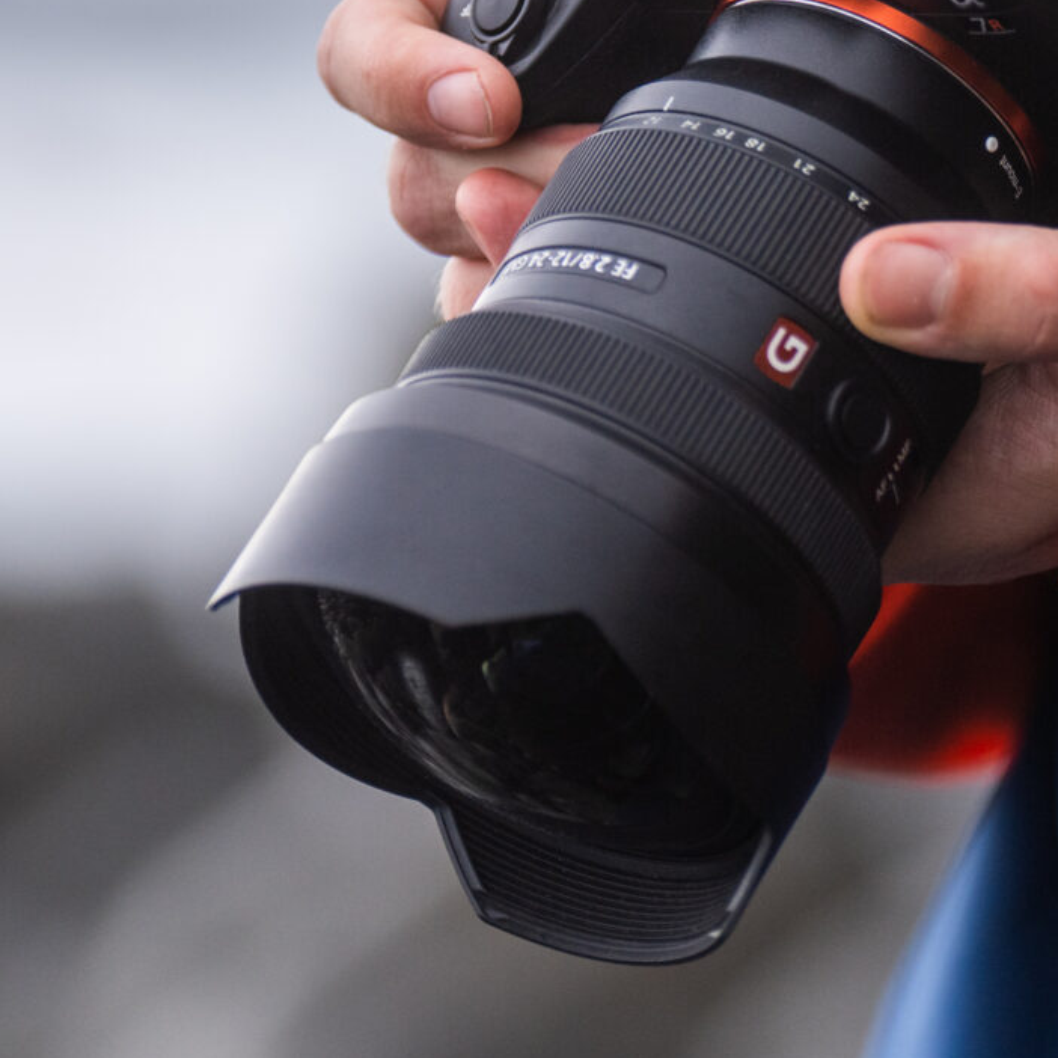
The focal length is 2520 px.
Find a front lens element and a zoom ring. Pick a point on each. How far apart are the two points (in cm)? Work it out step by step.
Front lens element: at (532, 725), depth ≈ 35.8 cm
Zoom ring: at (674, 425), depth ≈ 36.0 cm
Difference in the image plane ≈ 4.7 cm
Depth difference = 36.0 - 35.8 = 0.2 cm
Total distance = √(difference in the image plane² + depth difference²) = √(4.7² + 0.2²) = 4.7 cm
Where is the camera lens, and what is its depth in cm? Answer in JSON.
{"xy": [642, 489], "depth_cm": 35.2}
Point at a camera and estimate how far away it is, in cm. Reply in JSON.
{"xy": [706, 243], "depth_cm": 38.0}
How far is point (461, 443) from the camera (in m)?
0.35
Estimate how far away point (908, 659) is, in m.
0.49
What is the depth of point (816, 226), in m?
0.38
